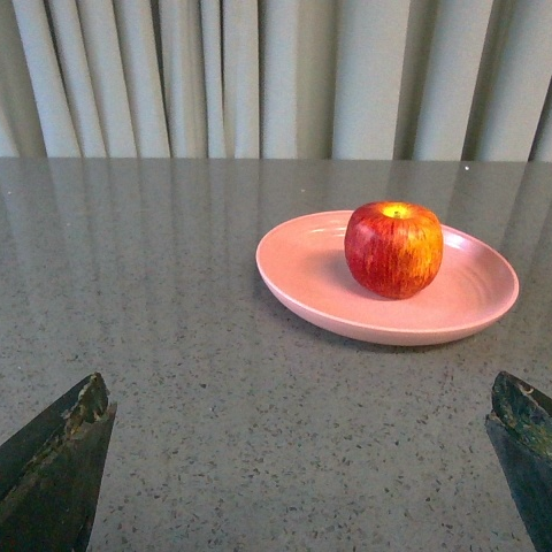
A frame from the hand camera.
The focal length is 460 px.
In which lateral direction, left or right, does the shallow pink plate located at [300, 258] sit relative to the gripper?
Pretty sure it's right.
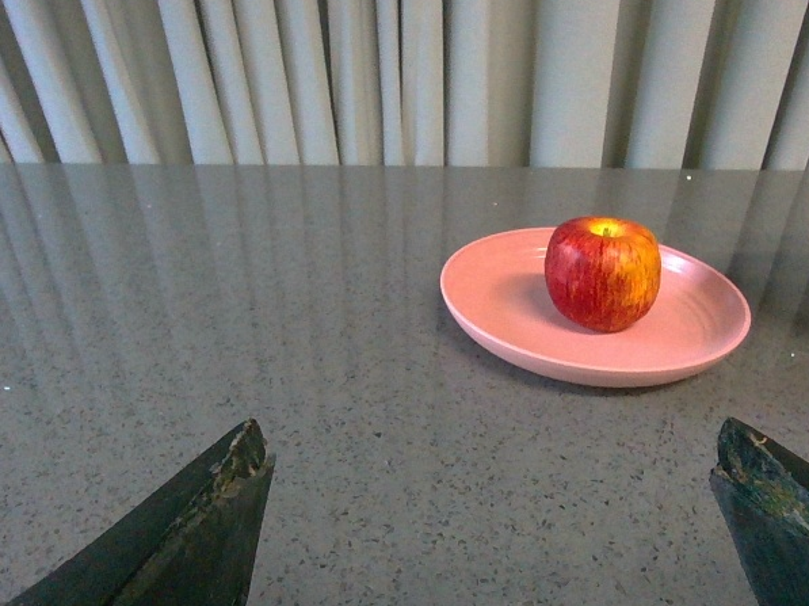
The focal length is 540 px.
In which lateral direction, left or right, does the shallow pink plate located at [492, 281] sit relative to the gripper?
Pretty sure it's right.
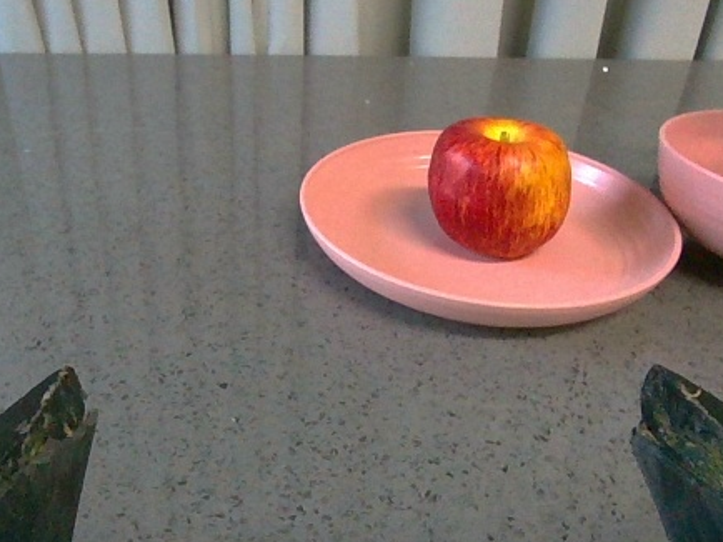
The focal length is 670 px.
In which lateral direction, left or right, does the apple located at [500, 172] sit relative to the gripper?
Pretty sure it's right.
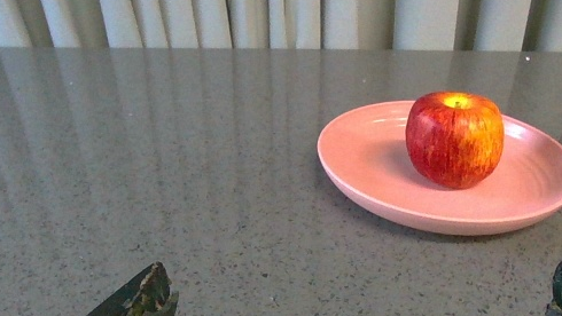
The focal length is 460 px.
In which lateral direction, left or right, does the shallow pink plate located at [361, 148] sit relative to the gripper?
Pretty sure it's right.
